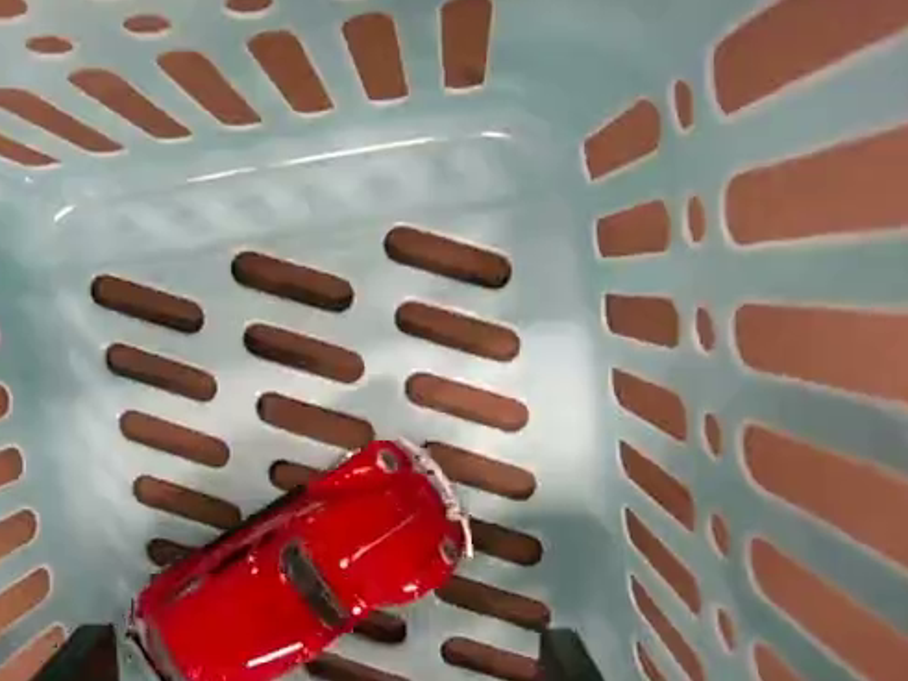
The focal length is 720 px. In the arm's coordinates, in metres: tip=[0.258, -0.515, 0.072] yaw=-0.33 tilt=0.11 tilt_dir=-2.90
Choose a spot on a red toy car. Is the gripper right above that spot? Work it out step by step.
Red toy car: pixel (374, 533)
Spot straight below the gripper: (360, 555)
Gap right in the image ≈ 0.004 m
Gap up in the image ≈ 0.006 m
Image right, in the arm's axes = (cos(yaw), sin(yaw)) = (cos(-0.33), sin(-0.33)) = (0.946, -0.324)
Image up, in the arm's axes = (-sin(yaw), cos(yaw)) = (0.324, 0.946)
Move = gap right × image right + gap up × image up = 0.004 × (0.946, -0.324) + 0.006 × (0.324, 0.946) = (0.006, 0.004) m
New position = tip + move = (0.258, -0.515) + (0.006, 0.004) = (0.264, -0.511) m
Distance to move = √(0.006² + 0.004²) = 0.007 m
Lined up (within 0.02 m)? 0.007 < 0.02, so yes
